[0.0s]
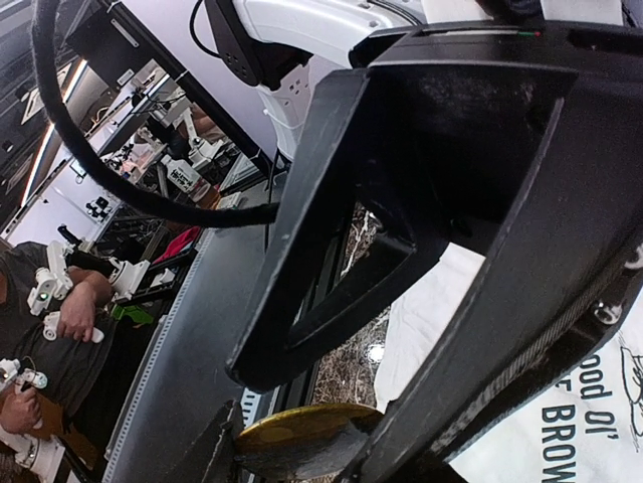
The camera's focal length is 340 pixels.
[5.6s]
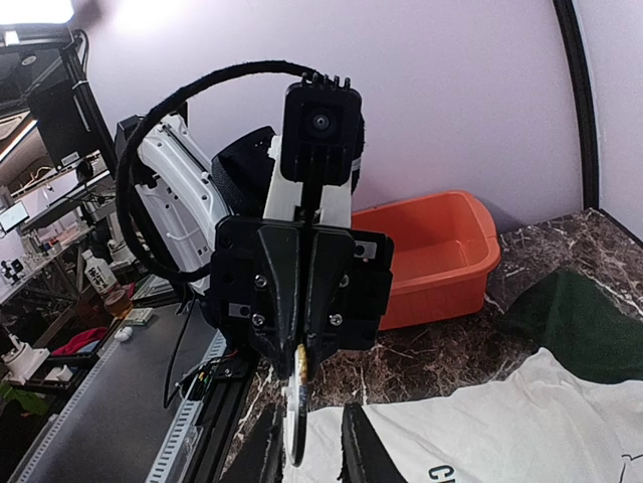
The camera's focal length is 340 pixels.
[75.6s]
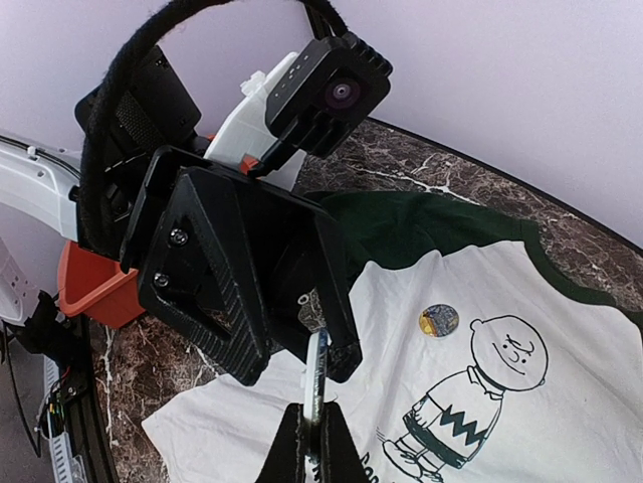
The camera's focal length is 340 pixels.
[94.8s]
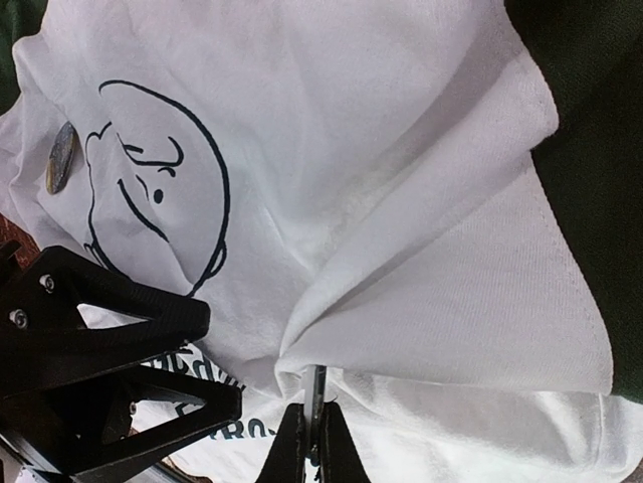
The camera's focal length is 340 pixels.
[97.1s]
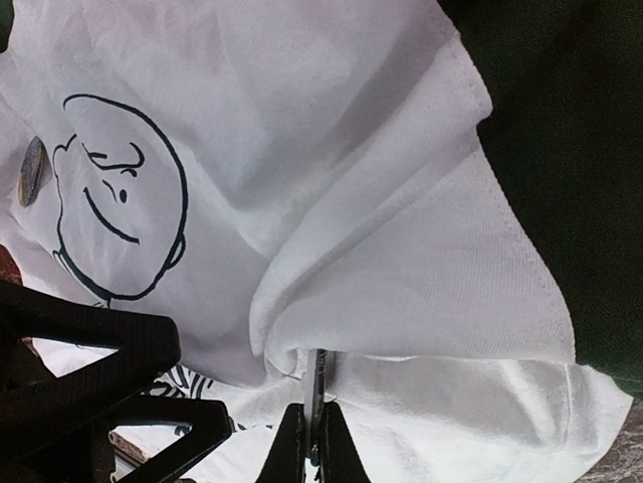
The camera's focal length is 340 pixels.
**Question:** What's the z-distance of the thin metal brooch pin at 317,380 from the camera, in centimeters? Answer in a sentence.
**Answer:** The depth is 9.7 centimeters.

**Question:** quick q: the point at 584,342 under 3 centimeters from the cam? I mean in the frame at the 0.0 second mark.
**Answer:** No

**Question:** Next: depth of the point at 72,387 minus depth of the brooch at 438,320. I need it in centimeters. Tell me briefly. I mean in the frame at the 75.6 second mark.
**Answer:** by 7.1 centimeters

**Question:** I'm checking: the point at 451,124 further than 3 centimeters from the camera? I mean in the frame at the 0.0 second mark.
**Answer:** Yes

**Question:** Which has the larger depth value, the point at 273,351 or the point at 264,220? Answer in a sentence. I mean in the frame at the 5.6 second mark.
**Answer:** The point at 264,220 is deeper.

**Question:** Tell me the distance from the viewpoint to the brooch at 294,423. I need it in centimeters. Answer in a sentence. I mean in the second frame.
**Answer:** It's about 9.2 centimeters away.

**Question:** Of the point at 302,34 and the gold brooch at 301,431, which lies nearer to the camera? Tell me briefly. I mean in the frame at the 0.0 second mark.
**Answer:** The gold brooch at 301,431, I think.

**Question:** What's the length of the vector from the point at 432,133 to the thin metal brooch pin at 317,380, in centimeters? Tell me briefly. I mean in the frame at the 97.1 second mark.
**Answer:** Straight line: 7.8 centimeters.

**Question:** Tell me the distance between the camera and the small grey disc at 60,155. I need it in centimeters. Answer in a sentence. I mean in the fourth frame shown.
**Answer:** The camera is 16.1 centimeters from the small grey disc at 60,155.

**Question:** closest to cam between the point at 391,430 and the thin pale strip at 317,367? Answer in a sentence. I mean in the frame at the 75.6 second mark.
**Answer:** The thin pale strip at 317,367 is the nearer one.

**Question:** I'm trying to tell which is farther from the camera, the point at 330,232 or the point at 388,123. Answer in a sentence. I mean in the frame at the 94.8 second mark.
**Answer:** The point at 330,232 is more distant.

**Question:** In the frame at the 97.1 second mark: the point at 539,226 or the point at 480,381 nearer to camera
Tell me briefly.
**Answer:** the point at 539,226

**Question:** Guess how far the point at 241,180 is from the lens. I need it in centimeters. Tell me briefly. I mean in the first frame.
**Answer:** Roughly 103.5 centimeters from the viewpoint.

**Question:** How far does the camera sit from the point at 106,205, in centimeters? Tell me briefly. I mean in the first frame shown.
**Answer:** Maybe 317.7 centimeters.

